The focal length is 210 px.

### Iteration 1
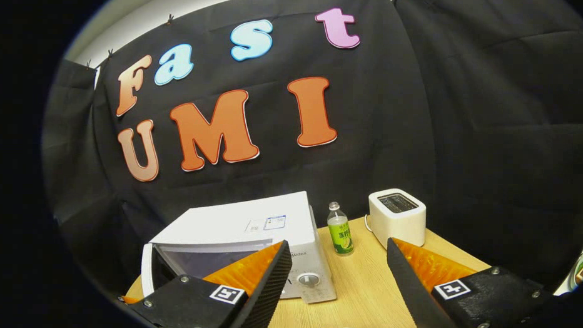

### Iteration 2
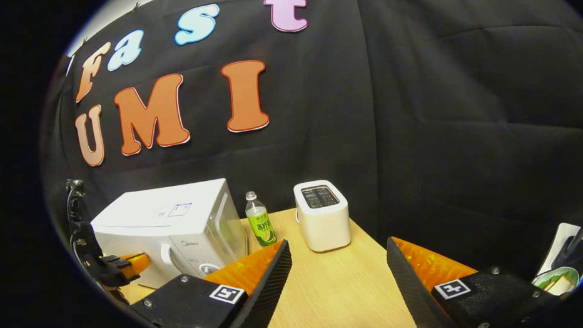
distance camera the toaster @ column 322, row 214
49.2cm.
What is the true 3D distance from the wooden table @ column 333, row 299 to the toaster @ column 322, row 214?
24.8cm.
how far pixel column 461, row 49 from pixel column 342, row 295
91.5cm.
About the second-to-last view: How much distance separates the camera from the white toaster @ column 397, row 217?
46.4cm.
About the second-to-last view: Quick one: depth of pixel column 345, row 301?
37.2cm.
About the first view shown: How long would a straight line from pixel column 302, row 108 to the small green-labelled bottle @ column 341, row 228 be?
53.7cm.
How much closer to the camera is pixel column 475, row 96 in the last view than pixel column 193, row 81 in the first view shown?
34.2cm.
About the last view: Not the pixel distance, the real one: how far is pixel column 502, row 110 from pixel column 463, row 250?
64.7cm.
